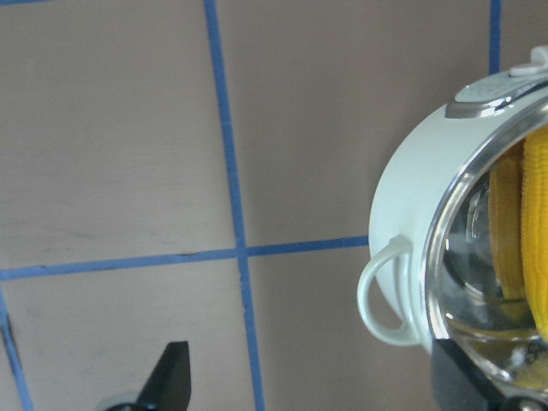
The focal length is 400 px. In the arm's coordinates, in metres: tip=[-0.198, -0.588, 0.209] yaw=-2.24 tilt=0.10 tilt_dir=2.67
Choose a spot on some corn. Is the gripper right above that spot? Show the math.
Corn: pixel (535, 149)
Spot straight below the gripper: (285, 224)
Gap right in the image ~ 0.166 m
Gap up in the image ~ 0.072 m
Image right, in the arm's axes = (cos(yaw), sin(yaw)) = (cos(-2.24), sin(-2.24)) = (-0.620, -0.784)
Image up, in the arm's axes = (-sin(yaw), cos(yaw)) = (0.784, -0.620)
Move = gap right * image right + gap up * image up = 0.166 * (-0.620, -0.784) + 0.072 * (0.784, -0.620) = (-0.046, -0.175) m
Target = tip + move = (-0.198, -0.588) + (-0.046, -0.175) = (-0.244, -0.763) m
Length of the move = sqrt((-0.046)**2 + (-0.175)**2) = 0.181 m
Lined up (within 0.02 m)? 0.181 >= 0.02, so no
